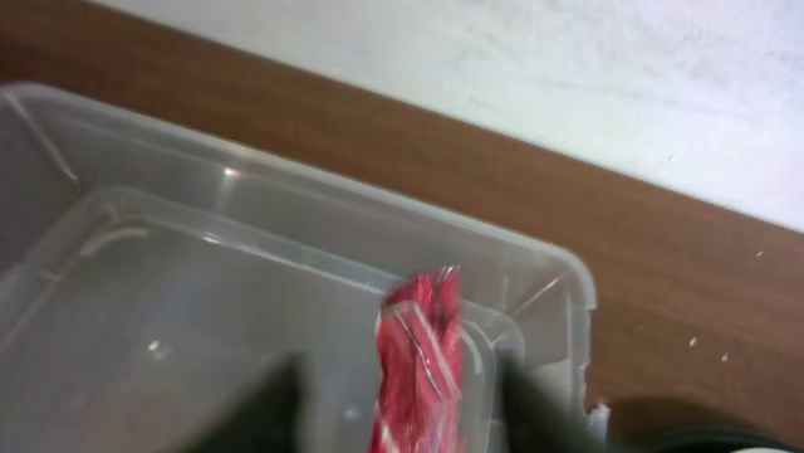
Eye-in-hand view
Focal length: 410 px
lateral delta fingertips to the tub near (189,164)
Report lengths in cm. 12.9 cm to the left
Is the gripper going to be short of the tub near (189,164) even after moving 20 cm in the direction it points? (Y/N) N
